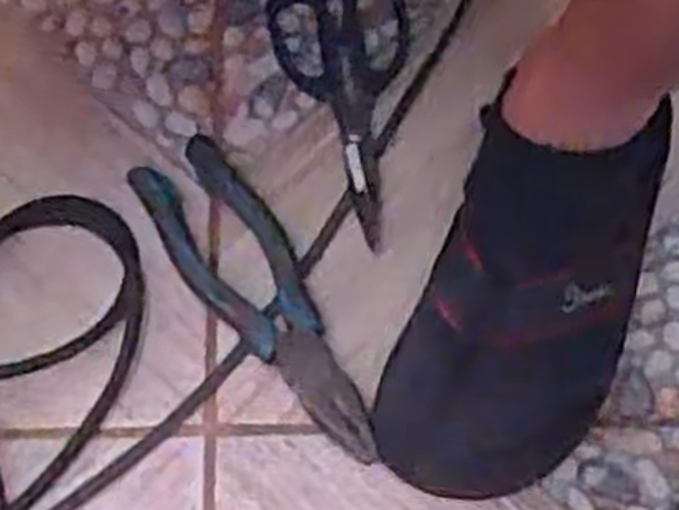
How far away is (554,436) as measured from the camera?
584 mm

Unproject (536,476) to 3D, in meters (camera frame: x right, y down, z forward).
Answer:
(0.099, 0.111, 0.585)

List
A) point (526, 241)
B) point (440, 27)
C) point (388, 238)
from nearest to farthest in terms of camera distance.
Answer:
point (526, 241) → point (388, 238) → point (440, 27)

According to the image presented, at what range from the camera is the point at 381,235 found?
25.15 inches

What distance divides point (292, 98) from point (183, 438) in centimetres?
21.4

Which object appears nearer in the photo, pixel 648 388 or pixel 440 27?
pixel 648 388

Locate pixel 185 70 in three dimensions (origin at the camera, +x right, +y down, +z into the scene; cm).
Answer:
(-9.2, -11.0, 69.1)

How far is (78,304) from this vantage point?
0.635 metres

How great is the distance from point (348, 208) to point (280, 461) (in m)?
0.146

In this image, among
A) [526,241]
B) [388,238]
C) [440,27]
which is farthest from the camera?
[440,27]

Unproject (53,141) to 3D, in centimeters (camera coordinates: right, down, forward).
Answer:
(-17.0, -6.8, 69.1)

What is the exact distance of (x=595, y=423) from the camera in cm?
59.6

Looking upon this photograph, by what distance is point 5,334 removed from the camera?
0.620 meters

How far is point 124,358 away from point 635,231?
0.897ft

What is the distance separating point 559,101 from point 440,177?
14.7 centimetres

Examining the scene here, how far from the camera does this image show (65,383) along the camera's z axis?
59.3 cm

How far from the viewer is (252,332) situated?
599 millimetres

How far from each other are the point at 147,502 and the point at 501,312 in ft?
0.649

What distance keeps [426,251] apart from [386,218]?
0.029 m

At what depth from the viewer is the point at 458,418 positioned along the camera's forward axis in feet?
1.827

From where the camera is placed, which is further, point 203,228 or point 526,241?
point 203,228

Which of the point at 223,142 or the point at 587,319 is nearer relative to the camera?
the point at 587,319

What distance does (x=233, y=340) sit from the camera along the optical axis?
0.615 metres
